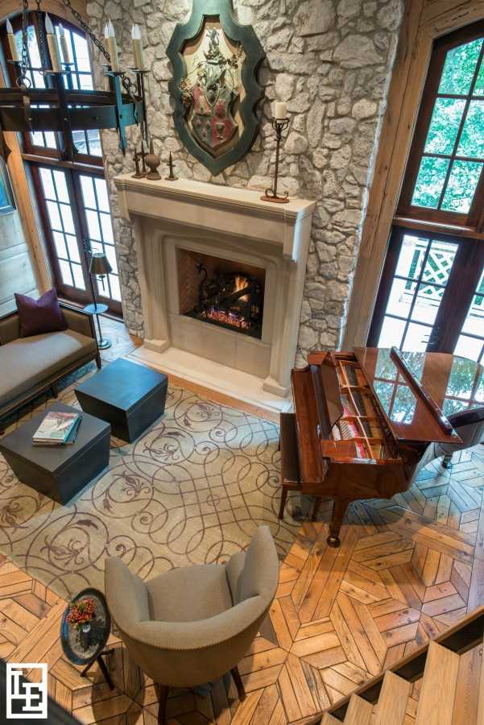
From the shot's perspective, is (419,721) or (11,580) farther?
(11,580)

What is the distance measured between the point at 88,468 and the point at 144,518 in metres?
0.59

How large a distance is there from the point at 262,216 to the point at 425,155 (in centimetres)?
128

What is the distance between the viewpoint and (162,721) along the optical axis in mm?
2037

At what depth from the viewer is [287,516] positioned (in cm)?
312

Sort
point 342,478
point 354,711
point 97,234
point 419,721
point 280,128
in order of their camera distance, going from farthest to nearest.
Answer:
point 97,234 > point 280,128 > point 342,478 > point 354,711 > point 419,721

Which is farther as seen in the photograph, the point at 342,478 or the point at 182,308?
the point at 182,308

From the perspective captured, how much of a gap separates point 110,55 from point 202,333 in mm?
2900

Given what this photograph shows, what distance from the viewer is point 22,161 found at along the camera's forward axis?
5.05m

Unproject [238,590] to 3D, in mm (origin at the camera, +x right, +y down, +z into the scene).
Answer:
(-15, 1094, 2057)

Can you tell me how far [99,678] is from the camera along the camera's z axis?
7.41 ft

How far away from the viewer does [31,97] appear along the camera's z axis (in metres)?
1.85

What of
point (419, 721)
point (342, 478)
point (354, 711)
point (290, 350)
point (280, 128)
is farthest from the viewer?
point (290, 350)

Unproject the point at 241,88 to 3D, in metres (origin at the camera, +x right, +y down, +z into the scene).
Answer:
(-0.01, -2.11, 3.29)

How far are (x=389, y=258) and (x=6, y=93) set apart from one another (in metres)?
2.89

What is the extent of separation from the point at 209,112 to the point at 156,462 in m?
2.89

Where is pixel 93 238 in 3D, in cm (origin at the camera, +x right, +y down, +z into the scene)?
(-180, -150, 521)

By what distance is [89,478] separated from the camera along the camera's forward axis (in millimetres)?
3324

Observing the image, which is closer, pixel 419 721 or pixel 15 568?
pixel 419 721

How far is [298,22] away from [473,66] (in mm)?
1214

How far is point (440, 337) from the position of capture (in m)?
3.72

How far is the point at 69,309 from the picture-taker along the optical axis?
437 centimetres

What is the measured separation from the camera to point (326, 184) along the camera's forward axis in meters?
3.31
